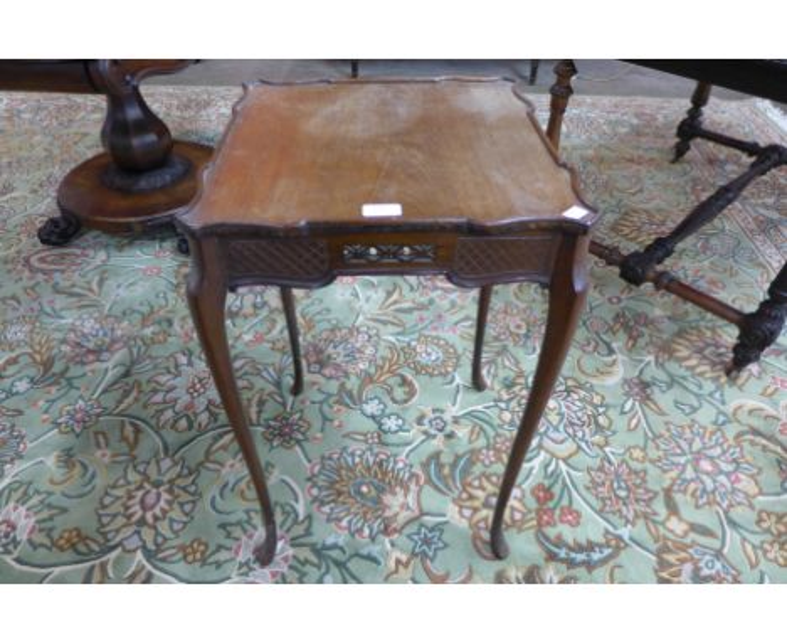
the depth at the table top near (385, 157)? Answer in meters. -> 0.883 m
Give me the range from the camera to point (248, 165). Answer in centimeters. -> 86.2 cm
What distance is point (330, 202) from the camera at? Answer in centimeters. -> 79.9 cm
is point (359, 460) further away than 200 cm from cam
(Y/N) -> N
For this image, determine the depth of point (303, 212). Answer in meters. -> 0.784 m
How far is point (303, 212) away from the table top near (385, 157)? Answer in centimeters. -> 15.7 cm
